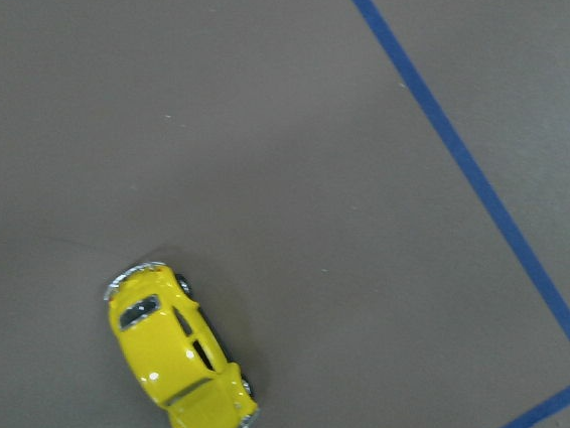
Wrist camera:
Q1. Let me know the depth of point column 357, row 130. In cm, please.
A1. 28.1 centimetres.

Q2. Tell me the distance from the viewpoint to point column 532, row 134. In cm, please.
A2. 27.8 centimetres.

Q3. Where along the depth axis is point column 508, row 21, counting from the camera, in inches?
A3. 11.0 inches.

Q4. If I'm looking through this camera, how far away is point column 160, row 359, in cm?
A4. 25.4 centimetres.

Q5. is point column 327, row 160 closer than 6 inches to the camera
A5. Nope.

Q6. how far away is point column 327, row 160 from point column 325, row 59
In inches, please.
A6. 2.4 inches.

